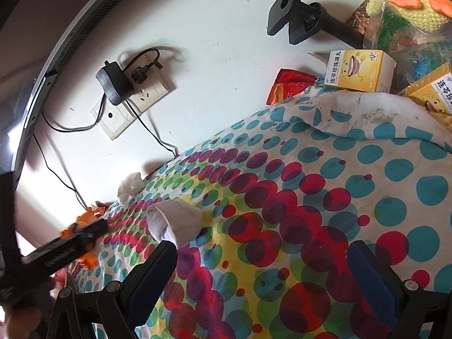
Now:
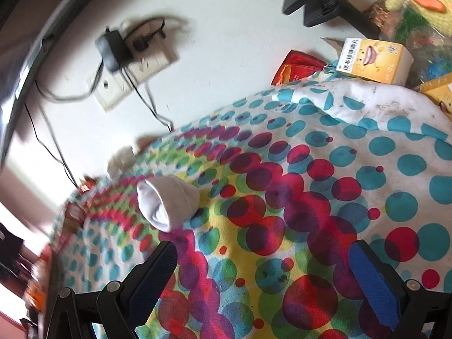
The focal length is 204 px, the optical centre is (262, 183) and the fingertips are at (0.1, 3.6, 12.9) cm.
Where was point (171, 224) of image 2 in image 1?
[178, 243]
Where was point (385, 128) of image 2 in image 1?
[371, 137]
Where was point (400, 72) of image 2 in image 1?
[383, 78]
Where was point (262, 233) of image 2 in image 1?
[260, 246]
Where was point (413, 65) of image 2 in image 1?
[397, 68]
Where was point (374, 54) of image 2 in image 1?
[357, 64]
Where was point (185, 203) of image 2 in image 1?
[190, 224]
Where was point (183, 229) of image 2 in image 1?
[190, 247]
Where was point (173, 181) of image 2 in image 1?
[178, 203]
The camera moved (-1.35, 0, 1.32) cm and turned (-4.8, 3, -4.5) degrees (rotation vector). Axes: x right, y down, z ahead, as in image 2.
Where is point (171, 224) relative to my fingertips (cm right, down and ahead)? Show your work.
In image 1: (178, 243)
Lens distortion: too large to triangulate
Depth by eye ≈ 16.1 cm
Right of the camera ≈ -7.8 cm
Down from the camera ≈ 3.5 cm
Offset = (right, down, depth) − fingertips = (-7.8, 3.5, 16.1) − (0.1, 3.6, 12.9) = (-7.9, -0.1, 3.2) cm
Is that point where the fingertips would close? no
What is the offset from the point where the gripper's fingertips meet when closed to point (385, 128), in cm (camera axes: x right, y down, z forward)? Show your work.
In image 1: (371, 137)
Lens distortion: too large to triangulate
Depth by eye ≈ 15.6 cm
Right of the camera ≈ 11.2 cm
Down from the camera ≈ -5.0 cm
Offset = (right, down, depth) − fingertips = (11.2, -5.0, 15.6) − (0.1, 3.6, 12.9) = (11.1, -8.6, 2.7) cm
Is that point where the fingertips would close? no
